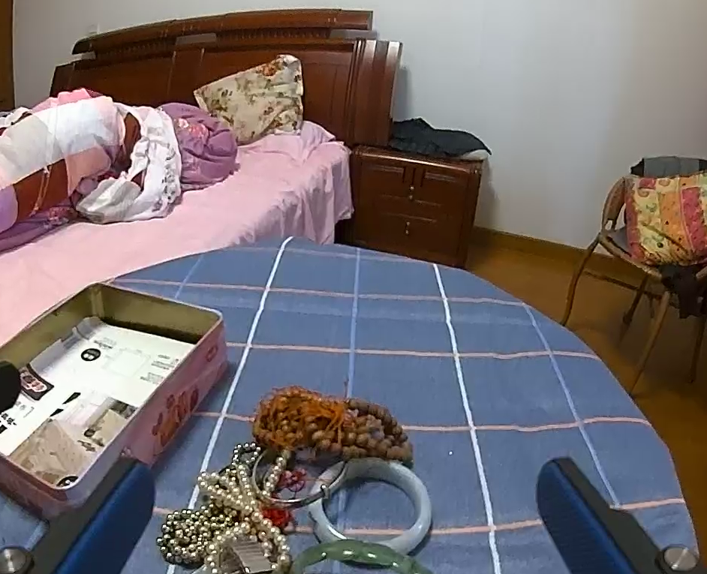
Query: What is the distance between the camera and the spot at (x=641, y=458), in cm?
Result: ~28.2 centimetres.
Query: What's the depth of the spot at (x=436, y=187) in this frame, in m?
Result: ~1.798 metres.
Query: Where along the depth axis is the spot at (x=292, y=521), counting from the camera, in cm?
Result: ~24.3 centimetres.
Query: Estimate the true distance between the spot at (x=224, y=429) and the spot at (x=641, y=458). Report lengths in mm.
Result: ~314 millimetres.
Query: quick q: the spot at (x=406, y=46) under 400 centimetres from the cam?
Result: Yes.
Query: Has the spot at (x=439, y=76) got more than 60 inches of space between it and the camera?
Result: Yes.
